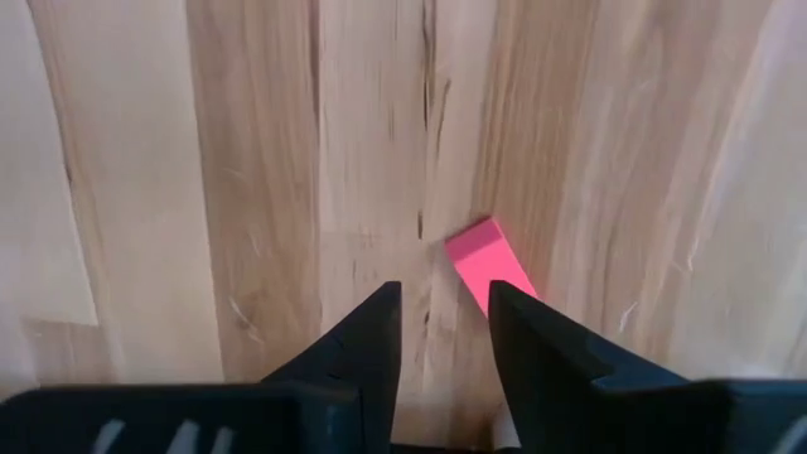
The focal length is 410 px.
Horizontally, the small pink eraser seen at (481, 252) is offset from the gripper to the right.
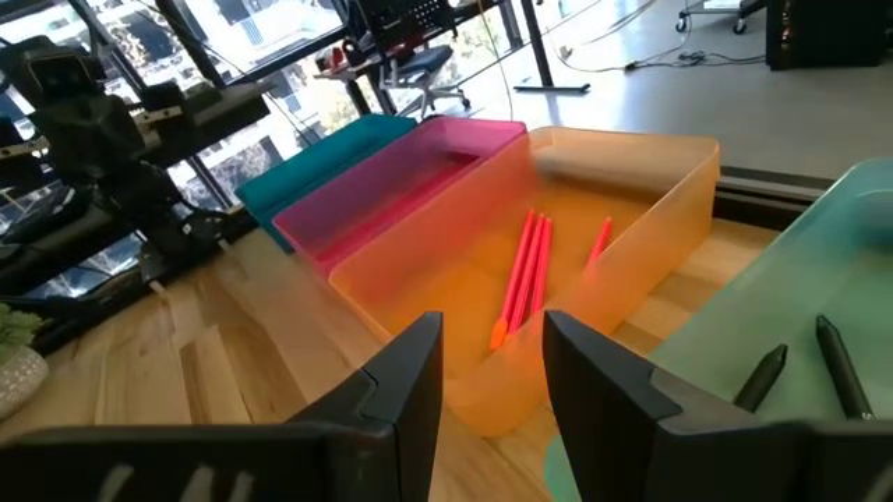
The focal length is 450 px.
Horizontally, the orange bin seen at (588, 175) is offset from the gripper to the right.
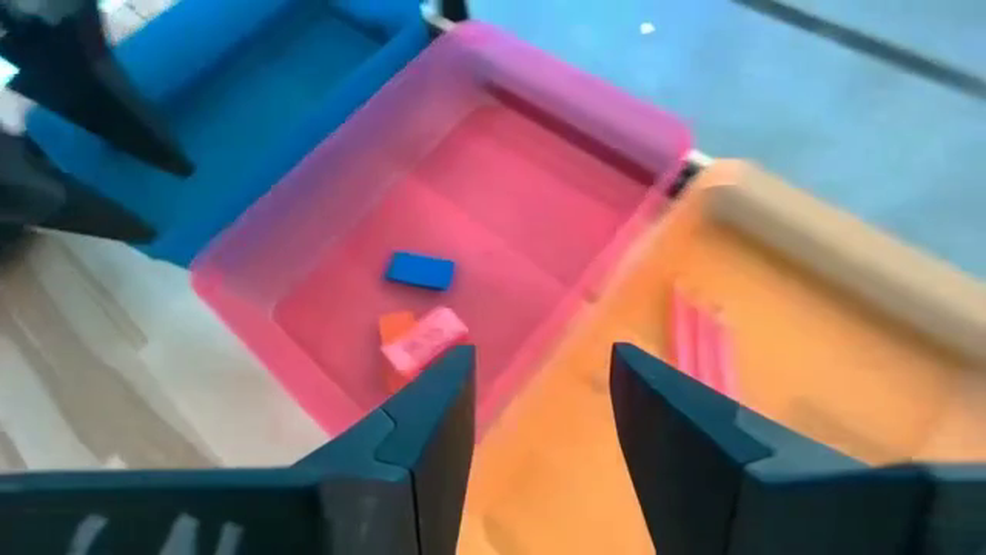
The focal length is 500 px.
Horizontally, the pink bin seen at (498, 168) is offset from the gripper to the left.
